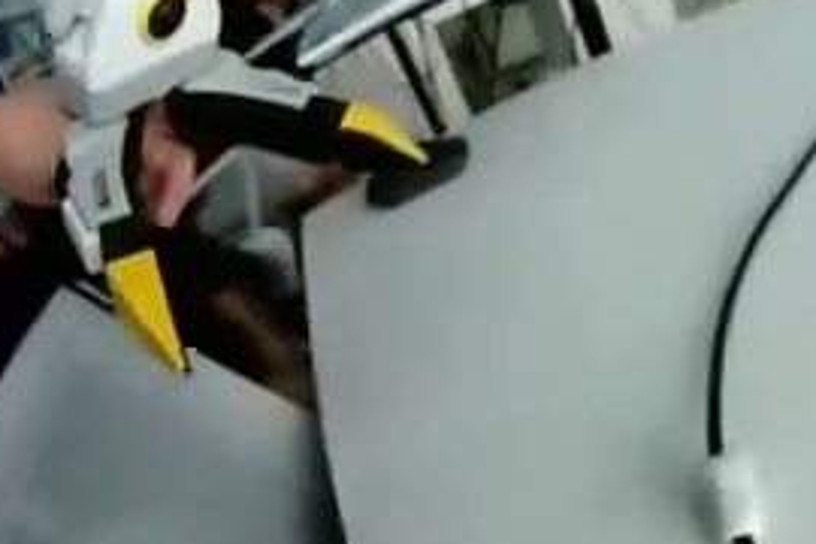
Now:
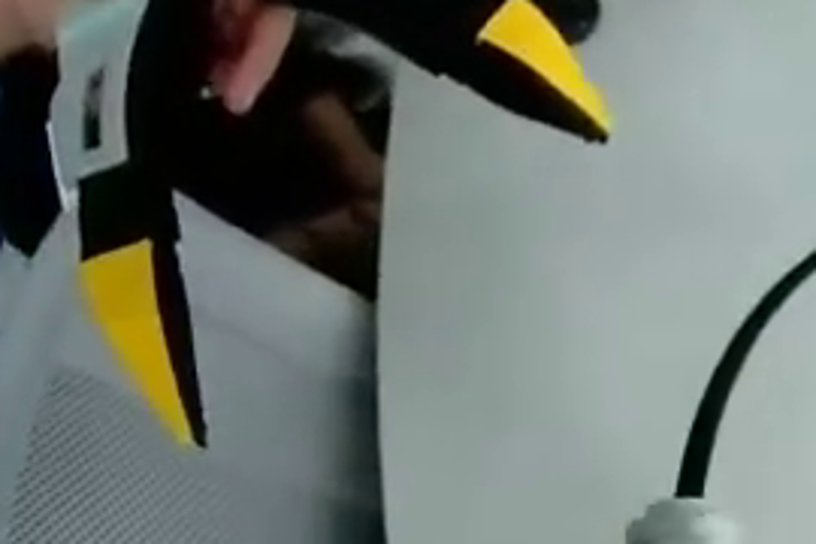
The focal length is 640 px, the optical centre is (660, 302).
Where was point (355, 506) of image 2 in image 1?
out of view
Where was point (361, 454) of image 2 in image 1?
[325, 536]
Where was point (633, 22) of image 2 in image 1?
[499, 148]
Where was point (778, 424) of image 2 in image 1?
[686, 384]
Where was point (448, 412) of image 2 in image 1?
[399, 463]
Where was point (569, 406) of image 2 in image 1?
[504, 426]
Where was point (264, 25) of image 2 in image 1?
moved
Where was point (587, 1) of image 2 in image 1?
[457, 137]
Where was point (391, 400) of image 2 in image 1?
[345, 469]
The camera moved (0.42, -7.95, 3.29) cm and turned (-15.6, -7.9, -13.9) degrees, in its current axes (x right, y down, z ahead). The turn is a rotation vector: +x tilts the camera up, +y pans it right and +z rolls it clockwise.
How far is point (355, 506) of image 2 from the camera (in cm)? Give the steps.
Match in image 1: out of view, so can't triangulate
Estimated depth ≈ 27.6 cm
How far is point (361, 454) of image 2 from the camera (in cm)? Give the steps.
Match in image 1: (325, 536)
Lens distortion: too large to triangulate
Estimated depth ≈ 29.4 cm
